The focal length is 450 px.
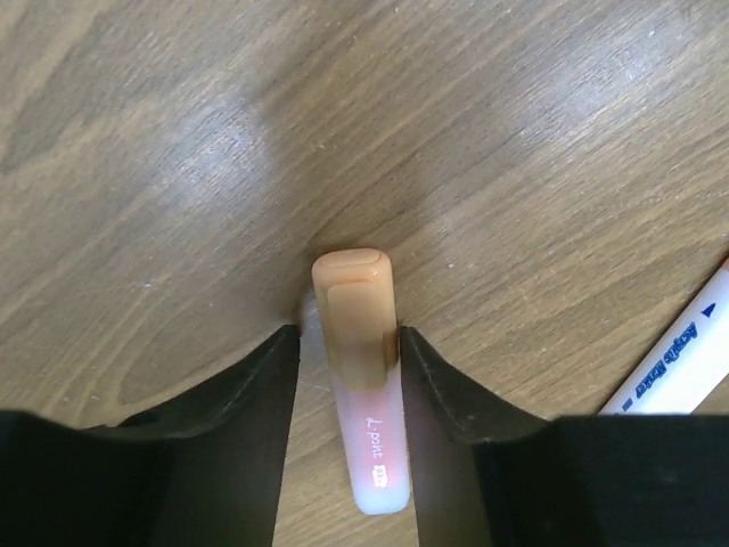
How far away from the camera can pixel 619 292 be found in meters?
0.152

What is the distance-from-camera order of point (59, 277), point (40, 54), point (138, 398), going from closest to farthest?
1. point (40, 54)
2. point (59, 277)
3. point (138, 398)

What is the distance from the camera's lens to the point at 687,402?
0.535ft

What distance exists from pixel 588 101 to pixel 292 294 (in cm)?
10.4

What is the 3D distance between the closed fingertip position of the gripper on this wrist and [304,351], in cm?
2.0

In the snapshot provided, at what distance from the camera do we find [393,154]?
127 millimetres

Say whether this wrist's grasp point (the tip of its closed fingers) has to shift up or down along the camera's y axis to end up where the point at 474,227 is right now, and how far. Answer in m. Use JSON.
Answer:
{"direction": "up", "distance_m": 0.035}

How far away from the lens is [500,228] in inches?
5.45

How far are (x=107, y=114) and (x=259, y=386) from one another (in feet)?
0.281

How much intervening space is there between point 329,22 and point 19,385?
0.166m

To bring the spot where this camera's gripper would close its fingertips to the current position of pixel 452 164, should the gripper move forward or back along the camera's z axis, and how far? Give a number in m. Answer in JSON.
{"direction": "back", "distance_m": 0.021}

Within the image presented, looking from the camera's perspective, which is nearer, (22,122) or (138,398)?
(22,122)

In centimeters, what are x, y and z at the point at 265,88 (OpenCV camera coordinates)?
(-2.7, -5.0, 11.7)

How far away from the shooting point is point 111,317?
0.492ft

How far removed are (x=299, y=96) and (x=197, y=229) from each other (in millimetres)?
50

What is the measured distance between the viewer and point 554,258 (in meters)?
0.144

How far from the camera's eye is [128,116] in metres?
0.119

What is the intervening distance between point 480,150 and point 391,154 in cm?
2.5

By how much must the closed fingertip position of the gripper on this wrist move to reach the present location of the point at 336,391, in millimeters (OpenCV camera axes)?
(-4, 20, 4)

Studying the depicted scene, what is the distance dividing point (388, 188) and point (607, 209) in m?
0.068

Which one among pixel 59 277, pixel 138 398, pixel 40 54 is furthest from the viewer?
pixel 138 398

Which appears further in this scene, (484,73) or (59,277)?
(59,277)

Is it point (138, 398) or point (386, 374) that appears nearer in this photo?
point (386, 374)

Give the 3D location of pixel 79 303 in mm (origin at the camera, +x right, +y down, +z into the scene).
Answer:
(-96, 8, 147)

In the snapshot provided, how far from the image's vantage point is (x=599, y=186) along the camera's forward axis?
133 millimetres

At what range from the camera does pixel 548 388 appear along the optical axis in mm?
172

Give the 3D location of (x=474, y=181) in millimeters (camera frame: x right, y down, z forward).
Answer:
(31, -29, 131)
